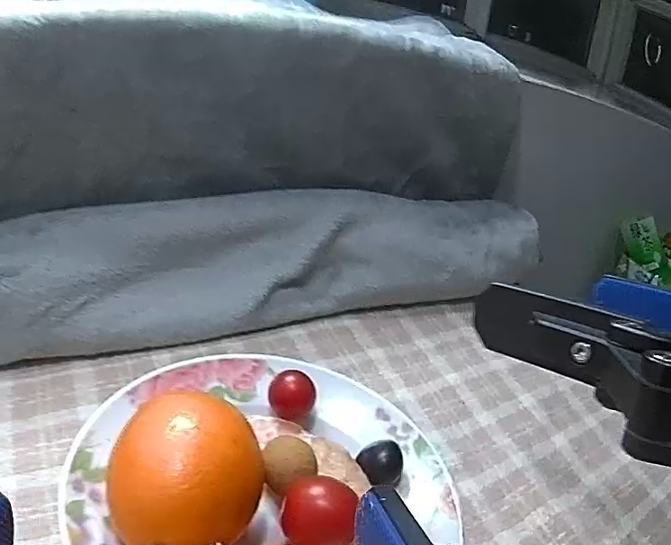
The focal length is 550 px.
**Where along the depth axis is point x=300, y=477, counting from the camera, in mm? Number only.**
216

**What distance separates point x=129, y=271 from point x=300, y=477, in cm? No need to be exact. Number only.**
17

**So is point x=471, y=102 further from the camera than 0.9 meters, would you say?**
No

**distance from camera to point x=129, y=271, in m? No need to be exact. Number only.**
0.31

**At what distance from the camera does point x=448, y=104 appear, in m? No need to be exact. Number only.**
0.43

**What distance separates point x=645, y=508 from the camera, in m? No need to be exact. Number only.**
0.30

